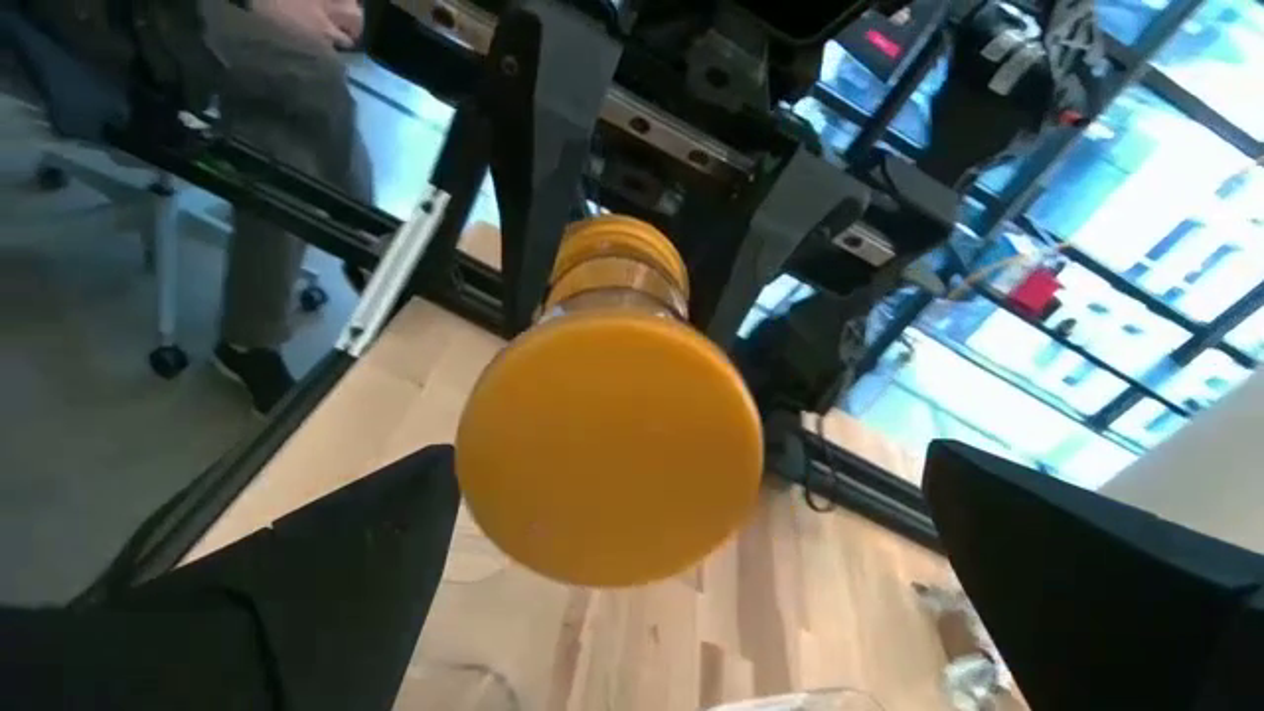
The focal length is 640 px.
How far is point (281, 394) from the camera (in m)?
1.38
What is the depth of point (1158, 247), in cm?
334.8
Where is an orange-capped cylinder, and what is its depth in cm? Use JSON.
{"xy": [613, 437], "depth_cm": 8.5}
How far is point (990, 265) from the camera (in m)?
2.23
